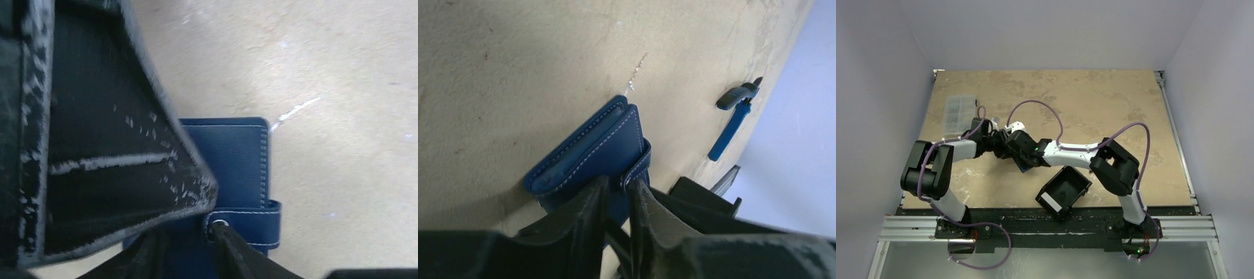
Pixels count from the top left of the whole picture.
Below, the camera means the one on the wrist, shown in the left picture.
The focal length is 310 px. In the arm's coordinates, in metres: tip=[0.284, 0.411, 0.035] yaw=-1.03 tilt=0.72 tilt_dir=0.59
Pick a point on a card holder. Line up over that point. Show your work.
Card holder: pixel (235, 155)
Spot straight below the gripper: (189, 238)
Gap right in the image: about 0.023 m
Gap up in the image: about 0.041 m
Image right, in the arm's axes = (cos(yaw), sin(yaw)) = (cos(-1.03), sin(-1.03)) = (0.515, -0.857)
Image up, in the arm's axes = (-sin(yaw), cos(yaw)) = (0.857, 0.515)
Move = gap right * image right + gap up * image up = 0.023 * (0.515, -0.857) + 0.041 * (0.857, 0.515) = (0.047, 0.001) m
Target = tip + move = (0.284, 0.411) + (0.047, 0.001) = (0.331, 0.412) m
Distance to move = sqrt(0.047^2 + 0.001^2) = 0.047 m
Lined up already (within 0.02 m)? 0.047 >= 0.02, so no
